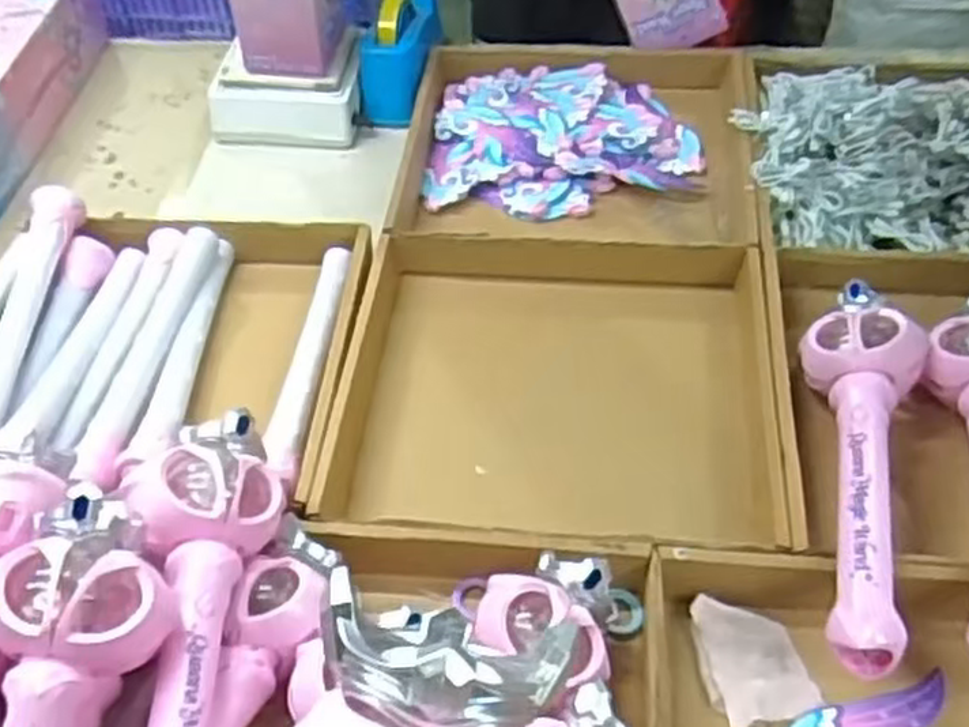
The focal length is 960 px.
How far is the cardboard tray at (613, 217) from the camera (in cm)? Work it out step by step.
Edges: (405, 141), (751, 148)
Real size ≈ 40.8 cm
Apparent size = √((751 − 405)² + (148 − 141)²) = 346 px
Depth = focal length × real size / apparent size = 960 × 40.8 / 346 = 113.2 cm
